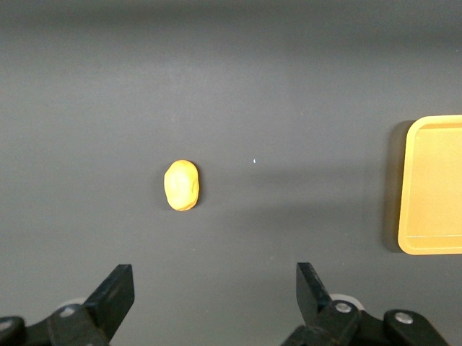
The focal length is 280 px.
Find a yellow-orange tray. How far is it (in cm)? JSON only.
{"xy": [430, 216], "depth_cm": 54.2}
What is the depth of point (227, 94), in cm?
50.5
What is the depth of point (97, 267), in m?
0.582
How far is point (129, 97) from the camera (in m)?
0.508
